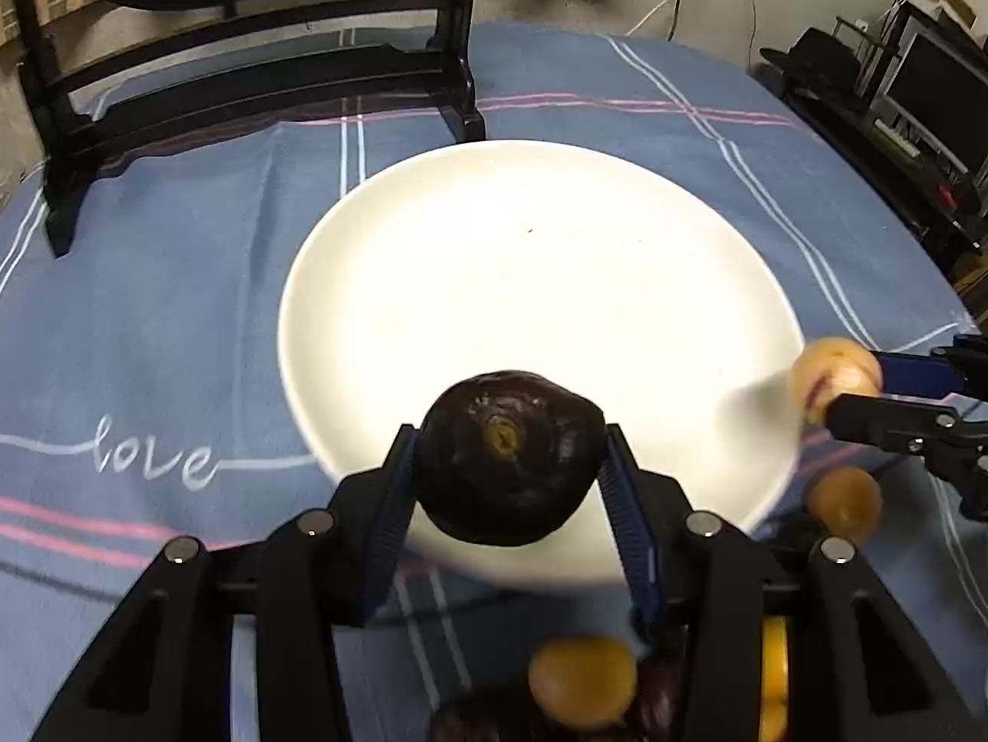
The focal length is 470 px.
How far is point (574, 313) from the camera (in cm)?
24.1
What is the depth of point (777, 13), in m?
0.955
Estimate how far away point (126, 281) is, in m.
0.215
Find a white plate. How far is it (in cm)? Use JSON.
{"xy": [560, 262], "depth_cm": 26.2}
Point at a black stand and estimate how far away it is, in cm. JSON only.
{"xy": [150, 110], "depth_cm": 26.2}
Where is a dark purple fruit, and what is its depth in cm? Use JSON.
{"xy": [509, 451], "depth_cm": 10.4}
